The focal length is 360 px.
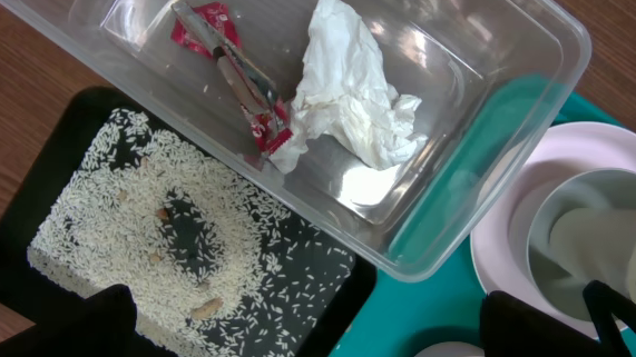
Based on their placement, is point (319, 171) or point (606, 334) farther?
point (319, 171)

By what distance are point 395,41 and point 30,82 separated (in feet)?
1.019

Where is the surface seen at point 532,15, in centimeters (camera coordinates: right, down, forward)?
(12.7, -9.7, 21.5)

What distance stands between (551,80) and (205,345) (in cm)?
33.7

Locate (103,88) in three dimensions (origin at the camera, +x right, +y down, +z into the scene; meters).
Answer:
(-0.177, -0.074, 0.292)

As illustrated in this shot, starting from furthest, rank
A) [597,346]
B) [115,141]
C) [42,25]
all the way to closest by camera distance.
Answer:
1. [115,141]
2. [42,25]
3. [597,346]

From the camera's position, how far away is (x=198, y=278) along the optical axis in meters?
0.315

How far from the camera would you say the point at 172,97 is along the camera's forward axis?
0.285 m

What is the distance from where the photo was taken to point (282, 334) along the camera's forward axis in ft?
1.059

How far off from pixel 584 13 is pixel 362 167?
9.24 inches

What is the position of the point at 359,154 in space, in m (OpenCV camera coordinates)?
(0.032, -0.019, 0.286)

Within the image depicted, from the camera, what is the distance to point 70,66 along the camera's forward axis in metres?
0.299

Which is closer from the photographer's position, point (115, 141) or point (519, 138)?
point (519, 138)

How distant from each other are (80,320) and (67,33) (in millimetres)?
209

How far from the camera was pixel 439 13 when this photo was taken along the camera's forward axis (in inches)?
11.61

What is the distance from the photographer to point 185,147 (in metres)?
0.305

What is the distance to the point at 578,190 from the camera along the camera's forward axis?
12.09 inches

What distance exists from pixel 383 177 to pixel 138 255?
22.3 centimetres

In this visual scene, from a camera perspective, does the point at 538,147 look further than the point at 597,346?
Yes

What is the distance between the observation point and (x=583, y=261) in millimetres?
282

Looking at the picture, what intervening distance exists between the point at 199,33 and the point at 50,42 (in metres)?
0.144

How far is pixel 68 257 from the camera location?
1.016 feet

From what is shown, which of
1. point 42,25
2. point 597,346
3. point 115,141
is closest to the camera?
point 597,346
